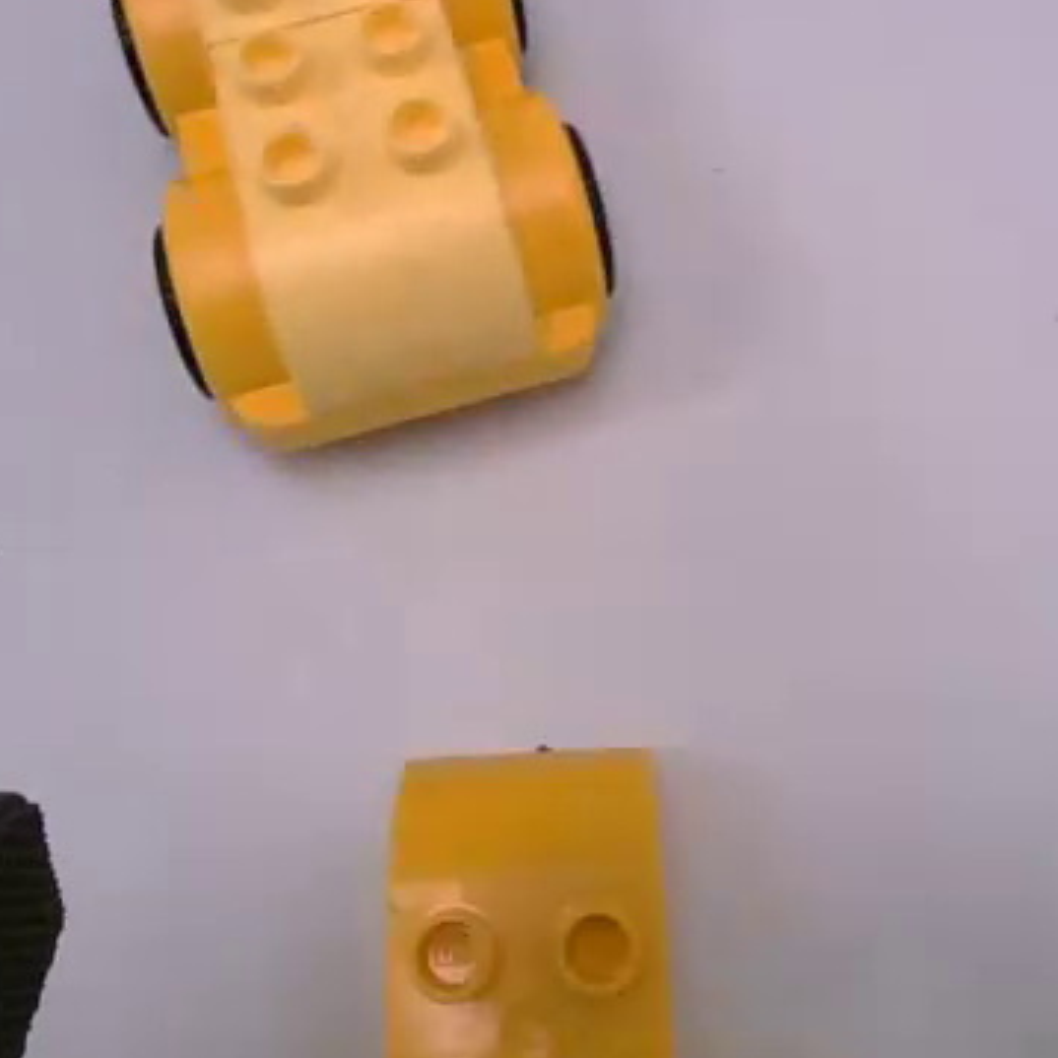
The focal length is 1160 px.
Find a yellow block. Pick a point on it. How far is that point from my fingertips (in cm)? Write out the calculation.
Where the fingertips would meet: pixel (606, 855), depth ≈ 9.5 cm
Yellow block: pixel (524, 941), depth ≈ 12.3 cm
Ahead = object depth - fingertip depth = 12.3 - 9.5 = 2.8 cm
Right of the fingertips ≈ -0.8 cm
Down from the fingertips ≈ 2.0 cm
Distance = √(ahead² + right² + down²) = √(2.8² + (-0.8)² + 2.0²) = 3.5 cm
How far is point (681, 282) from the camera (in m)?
0.184
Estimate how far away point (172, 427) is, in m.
0.174
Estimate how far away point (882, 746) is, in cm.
15.7
